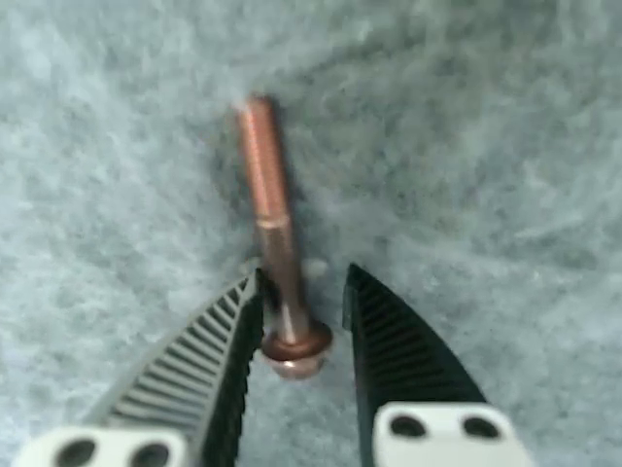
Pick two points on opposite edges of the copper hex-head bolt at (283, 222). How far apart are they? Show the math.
True size: about 7.5 cm
Opposite edges: (272, 109), (300, 378)
Size in pixels = sqrt((300 - 272)^2 + (378 - 109)^2) = 270 px
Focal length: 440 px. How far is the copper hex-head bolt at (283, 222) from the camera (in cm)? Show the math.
Depth = focal length * true size / size in pixels = 440 * 7.5 / 270 = 12.2 cm
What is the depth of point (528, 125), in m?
0.106
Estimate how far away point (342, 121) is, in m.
0.107
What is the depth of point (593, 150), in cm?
10.9
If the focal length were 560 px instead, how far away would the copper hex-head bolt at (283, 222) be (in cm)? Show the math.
Depth = focal length * true size / size in pixels = 560 * 7.5 / 270 = 15.6 cm
